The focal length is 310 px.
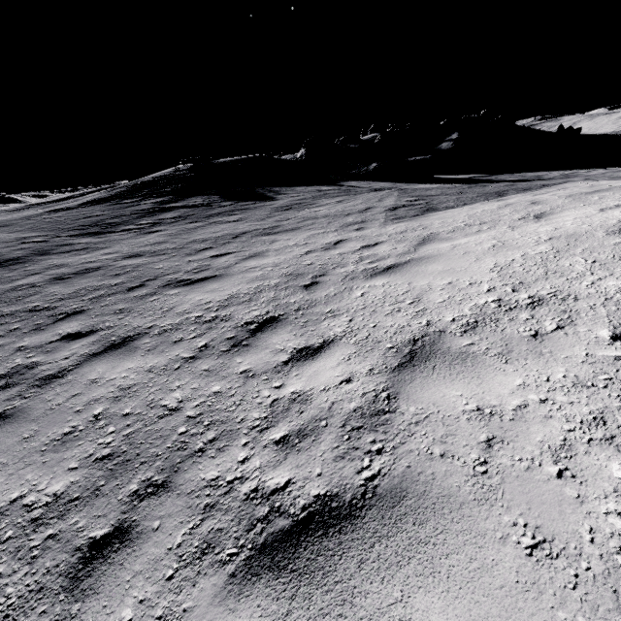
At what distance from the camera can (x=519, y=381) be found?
7.56 ft

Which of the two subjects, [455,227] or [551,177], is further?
[551,177]

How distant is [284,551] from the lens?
5.70ft

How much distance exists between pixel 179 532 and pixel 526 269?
4364mm

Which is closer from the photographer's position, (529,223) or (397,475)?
(397,475)

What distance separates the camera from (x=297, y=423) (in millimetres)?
2596

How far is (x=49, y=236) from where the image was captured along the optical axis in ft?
42.0

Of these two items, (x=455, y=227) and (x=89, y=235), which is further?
(x=89, y=235)

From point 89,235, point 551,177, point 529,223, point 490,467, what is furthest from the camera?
point 551,177

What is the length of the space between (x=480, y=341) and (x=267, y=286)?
12.2 feet

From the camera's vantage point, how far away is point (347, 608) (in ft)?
4.71

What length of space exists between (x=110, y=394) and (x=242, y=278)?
3368 millimetres

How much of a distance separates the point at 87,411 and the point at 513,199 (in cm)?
1073

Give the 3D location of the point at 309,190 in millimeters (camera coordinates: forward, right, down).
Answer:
(18203, -85, -7025)

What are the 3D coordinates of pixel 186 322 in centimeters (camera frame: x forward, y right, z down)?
(483, -193, 19)

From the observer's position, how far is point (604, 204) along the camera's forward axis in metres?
5.71

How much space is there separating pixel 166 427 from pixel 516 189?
13.6m

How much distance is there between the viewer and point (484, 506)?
1.65 m

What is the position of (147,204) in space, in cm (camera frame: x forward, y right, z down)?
(1769, -926, -605)

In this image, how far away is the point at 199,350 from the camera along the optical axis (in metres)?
3.98

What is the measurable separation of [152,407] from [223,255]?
585 cm

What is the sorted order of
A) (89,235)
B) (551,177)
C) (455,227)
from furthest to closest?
(551,177) → (89,235) → (455,227)

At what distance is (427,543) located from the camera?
5.16ft
